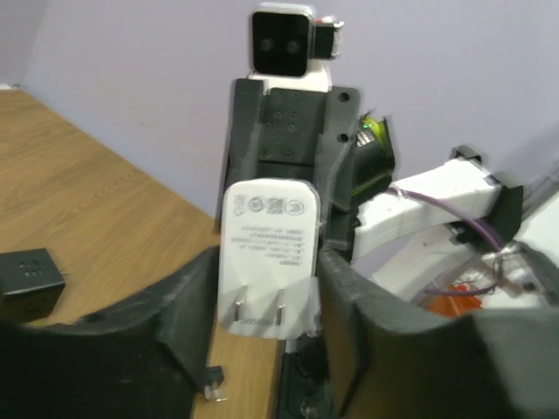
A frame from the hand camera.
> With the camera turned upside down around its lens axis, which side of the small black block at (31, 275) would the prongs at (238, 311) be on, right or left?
left
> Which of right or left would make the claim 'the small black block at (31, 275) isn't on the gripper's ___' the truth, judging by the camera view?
right
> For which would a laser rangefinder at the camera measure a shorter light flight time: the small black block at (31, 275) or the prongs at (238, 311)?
the prongs
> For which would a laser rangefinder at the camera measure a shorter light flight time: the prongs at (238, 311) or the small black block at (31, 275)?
the prongs
